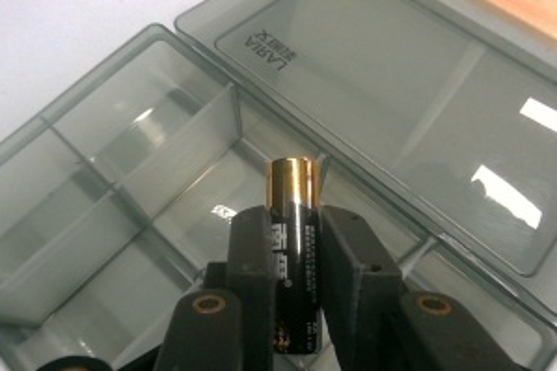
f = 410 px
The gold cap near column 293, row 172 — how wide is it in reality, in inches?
I'd estimate 0.5 in.

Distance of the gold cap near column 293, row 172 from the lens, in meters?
0.099 m, roughly.

